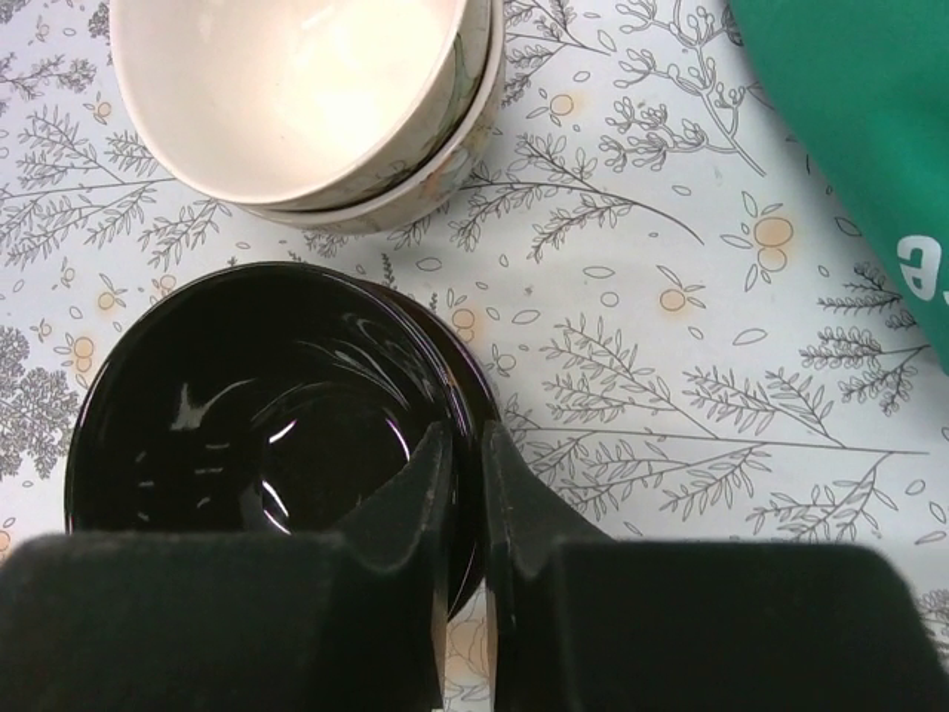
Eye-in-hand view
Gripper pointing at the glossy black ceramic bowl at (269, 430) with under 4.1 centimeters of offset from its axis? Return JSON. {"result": false}
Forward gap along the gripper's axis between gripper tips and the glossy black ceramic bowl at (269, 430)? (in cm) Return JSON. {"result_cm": 2}
